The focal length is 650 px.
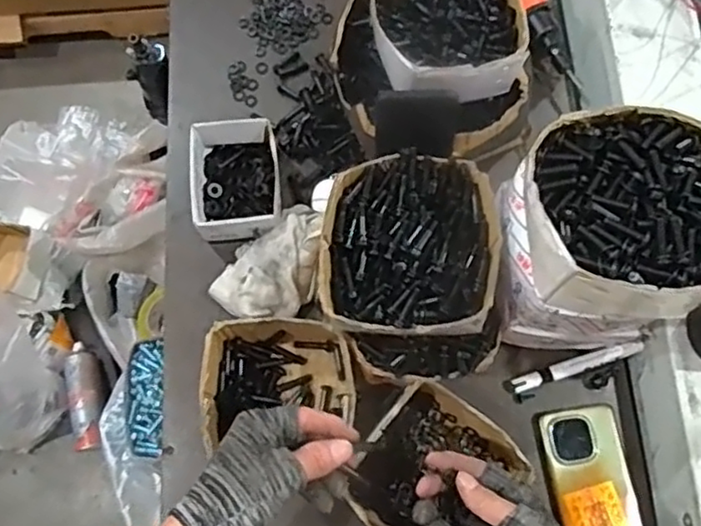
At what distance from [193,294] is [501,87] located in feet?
1.310

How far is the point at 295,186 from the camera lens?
0.750 meters

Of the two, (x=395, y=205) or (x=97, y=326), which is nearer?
(x=395, y=205)

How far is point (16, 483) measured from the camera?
4.230ft

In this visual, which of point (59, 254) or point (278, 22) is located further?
point (59, 254)

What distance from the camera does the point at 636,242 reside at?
1.500 ft

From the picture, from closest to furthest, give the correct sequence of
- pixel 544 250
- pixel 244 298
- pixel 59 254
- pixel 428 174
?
pixel 544 250 < pixel 428 174 < pixel 244 298 < pixel 59 254

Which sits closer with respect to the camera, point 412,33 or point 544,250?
point 544,250

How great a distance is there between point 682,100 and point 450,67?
26.7 centimetres

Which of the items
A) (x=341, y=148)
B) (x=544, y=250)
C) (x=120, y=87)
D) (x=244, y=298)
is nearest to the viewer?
(x=544, y=250)

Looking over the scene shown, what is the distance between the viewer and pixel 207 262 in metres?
0.705

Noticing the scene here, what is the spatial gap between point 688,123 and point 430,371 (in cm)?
30.7

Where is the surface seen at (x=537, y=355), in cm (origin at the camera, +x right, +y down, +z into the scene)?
(19.7, 9.6, 68.8)

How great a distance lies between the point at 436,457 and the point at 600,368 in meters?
0.239

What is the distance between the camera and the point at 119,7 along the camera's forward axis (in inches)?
57.83

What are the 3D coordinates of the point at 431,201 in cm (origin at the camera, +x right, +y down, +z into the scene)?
(7.2, -5.5, 58.3)

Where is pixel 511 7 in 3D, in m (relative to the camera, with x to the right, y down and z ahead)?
(0.167, -0.265, 0.664)

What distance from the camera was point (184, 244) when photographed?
713 millimetres

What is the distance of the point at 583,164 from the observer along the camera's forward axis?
1.573 ft

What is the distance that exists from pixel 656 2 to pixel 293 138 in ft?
1.445

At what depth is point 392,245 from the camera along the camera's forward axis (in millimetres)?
579

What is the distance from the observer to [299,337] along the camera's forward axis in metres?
0.684

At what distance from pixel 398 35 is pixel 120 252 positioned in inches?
20.36
